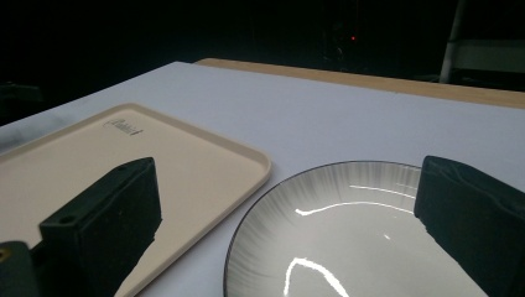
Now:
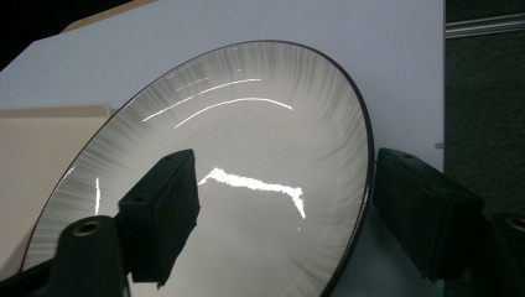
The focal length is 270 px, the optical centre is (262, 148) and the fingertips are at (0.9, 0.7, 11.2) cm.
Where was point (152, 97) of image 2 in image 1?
[329, 174]
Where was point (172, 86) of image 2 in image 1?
[348, 172]
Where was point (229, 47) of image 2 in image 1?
[416, 168]
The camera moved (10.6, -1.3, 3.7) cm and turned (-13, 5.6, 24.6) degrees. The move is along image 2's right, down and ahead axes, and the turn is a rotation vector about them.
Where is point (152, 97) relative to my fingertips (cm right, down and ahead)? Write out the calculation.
In image 1: (329, 174)
Lens distortion: small
With the camera's turn undone = (329, 174) rotated by (13, -5.6, -24.6) degrees = (295, 90)
Parallax in x = 295 - 152 = 143 px
Pixels from centre = 295 - 262 = 33 px
Depth = (focal length · move right - pixels from centre · move ahead) / parallax = (270 · 10.6 - 33 · 3.7) / 143 = (2862 - 122.1) / 143 = 2739.9 / 143 = 19.2 cm
Right of the camera = (x - centre x) · depth / focal length = (152 - 262) · 19.2 / 270 = -7.8 cm
Down from the camera = (y - centre y) · depth / focal length = (97 - 148) · 19.2 / 270 = -3.6 cm
From the fingertips = (right, down, depth) - fingertips = (-7.8, -3.6, 19.2) - (0.9, 0.7, 11.2) = (-8.7, -4.3, 8.0) cm
Is that point where the fingertips would close? no
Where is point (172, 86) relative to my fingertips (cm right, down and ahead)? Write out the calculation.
In image 1: (348, 172)
Lens distortion: small
With the camera's turn undone = (348, 172) rotated by (13, -5.6, -24.6) degrees = (311, 80)
Parallax in x = 311 - 172 = 139 px
Pixels from centre = 311 - 262 = 49 px
Depth = (focal length · move right - pixels from centre · move ahead) / parallax = (270 · 10.6 - 49 · 3.7) / 139 = (2862 - 181.3) / 139 = 2680.7 / 139 = 19.3 cm
Right of the camera = (x - centre x) · depth / focal length = (172 - 262) · 19.3 / 270 = -6.4 cm
Down from the camera = (y - centre y) · depth / focal length = (86 - 148) · 19.3 / 270 = -4.4 cm
From the fingertips = (right, down, depth) - fingertips = (-6.4, -4.4, 19.3) - (0.9, 0.7, 11.2) = (-7.3, -5.1, 8.1) cm
Is that point where the fingertips would close? no
